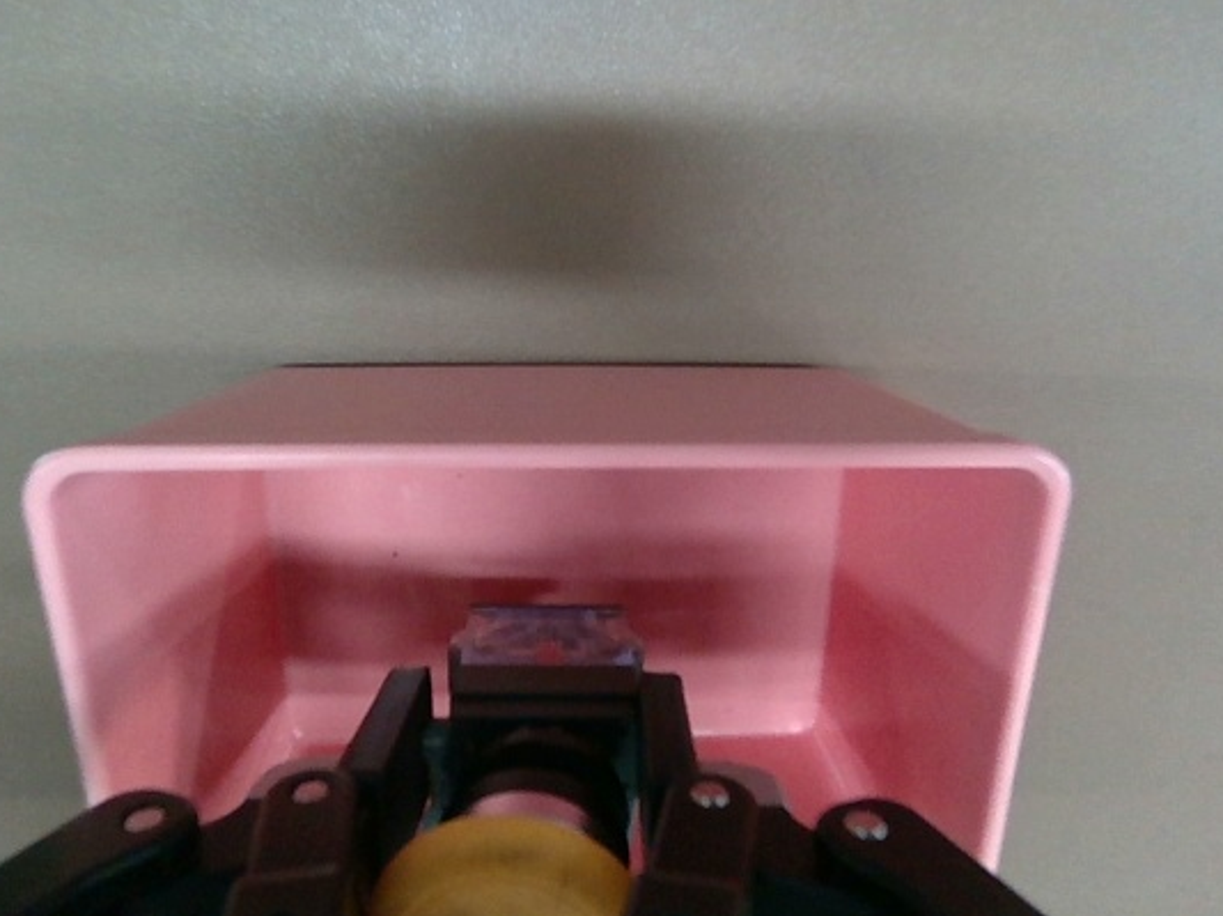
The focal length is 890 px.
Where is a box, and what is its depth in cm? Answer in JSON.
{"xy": [818, 549], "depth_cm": 20.7}
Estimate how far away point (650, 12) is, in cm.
17.3
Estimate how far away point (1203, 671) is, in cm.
22.5
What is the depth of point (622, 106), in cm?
17.8
